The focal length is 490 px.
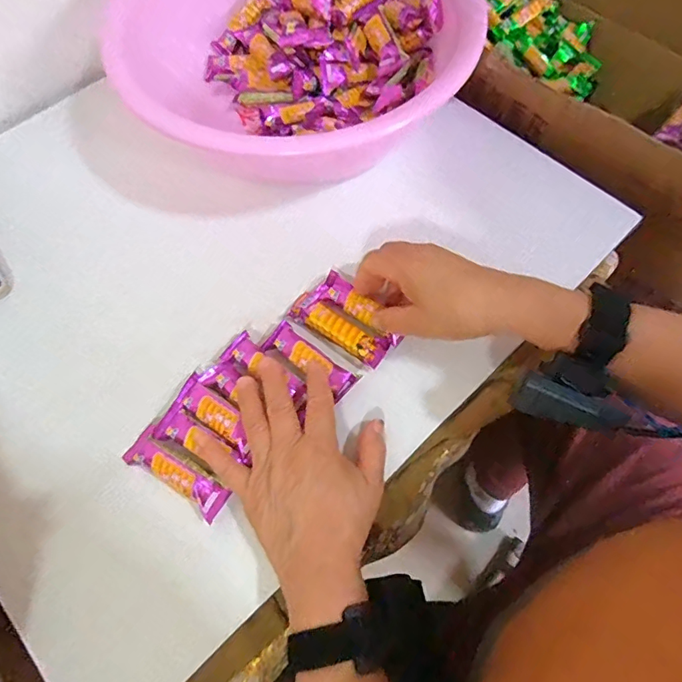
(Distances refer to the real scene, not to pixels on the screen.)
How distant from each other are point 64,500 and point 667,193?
1.928ft

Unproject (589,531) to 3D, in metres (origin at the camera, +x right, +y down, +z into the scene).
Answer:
(0.227, 0.175, 0.447)

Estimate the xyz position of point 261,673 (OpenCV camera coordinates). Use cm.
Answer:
(-5.8, 24.2, 35.5)

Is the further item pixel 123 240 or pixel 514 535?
pixel 514 535

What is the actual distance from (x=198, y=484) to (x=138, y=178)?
31.8 cm

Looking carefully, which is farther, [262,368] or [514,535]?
[514,535]

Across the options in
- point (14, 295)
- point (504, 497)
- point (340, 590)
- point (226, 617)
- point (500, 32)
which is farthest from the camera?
point (504, 497)

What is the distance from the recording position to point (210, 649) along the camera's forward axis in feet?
1.113

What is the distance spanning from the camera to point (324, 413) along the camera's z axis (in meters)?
0.364

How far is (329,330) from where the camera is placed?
1.353 feet

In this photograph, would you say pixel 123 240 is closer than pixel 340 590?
No

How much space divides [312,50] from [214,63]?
0.398ft

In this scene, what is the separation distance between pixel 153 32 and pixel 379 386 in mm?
461

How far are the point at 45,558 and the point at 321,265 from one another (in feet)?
1.102

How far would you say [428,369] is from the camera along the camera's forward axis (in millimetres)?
410

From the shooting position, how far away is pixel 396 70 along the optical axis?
0.497 m

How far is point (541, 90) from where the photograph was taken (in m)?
0.480

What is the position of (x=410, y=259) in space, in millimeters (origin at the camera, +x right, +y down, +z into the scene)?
(53, -62, 373)

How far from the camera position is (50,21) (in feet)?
1.722

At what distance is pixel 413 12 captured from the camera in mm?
490

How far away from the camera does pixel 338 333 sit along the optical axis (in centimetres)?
41.0

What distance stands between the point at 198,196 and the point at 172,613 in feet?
1.203

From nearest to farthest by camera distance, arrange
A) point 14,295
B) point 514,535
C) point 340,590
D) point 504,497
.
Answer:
point 340,590
point 14,295
point 504,497
point 514,535
